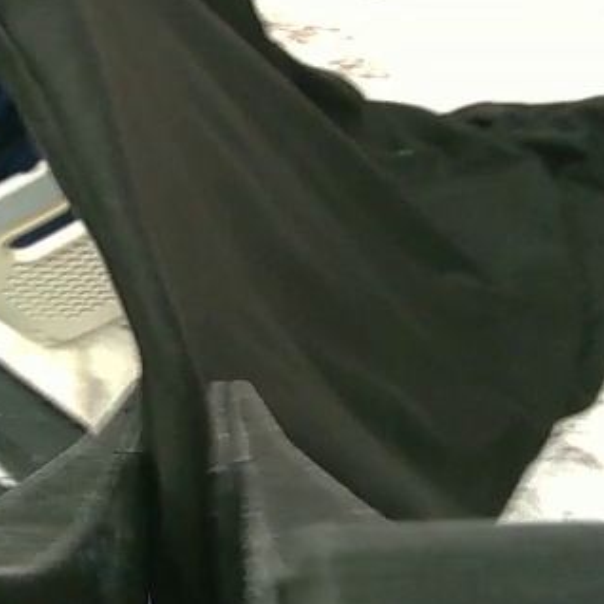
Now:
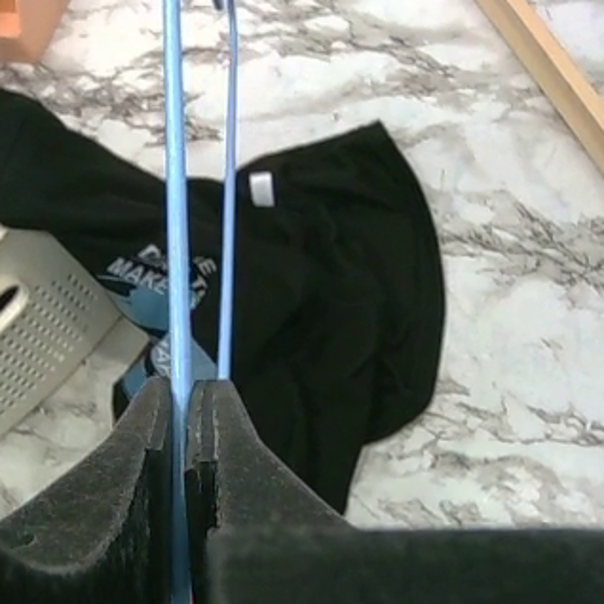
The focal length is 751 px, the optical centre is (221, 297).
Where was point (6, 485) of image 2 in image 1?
[99, 375]
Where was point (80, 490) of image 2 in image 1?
on the gripper
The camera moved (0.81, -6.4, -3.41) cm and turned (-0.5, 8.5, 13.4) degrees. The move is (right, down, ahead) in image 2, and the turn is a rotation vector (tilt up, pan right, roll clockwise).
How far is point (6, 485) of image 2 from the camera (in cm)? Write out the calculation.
Match in image 1: (99, 375)
Lens distortion: small
Without the rotation = (99, 375) rotated by (0.5, -8.5, -13.4) degrees = (4, 411)
Disparity in y = 411 - 485 = -74 px
Pixels from centre = 411 - 297 = 114 px
Depth = (focal length * move down - pixels from centre * move ahead) / disparity = (751 * (-6.4) - 114 * (-3.41)) / (-74) = (-4806.4 - (-388.74)) / (-74) = -4417.66 / (-74) = 59.7 cm
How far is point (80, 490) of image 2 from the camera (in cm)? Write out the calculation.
Match in image 1: it moves with the camera, so can't triangulate
Estimated depth: about 8.9 cm
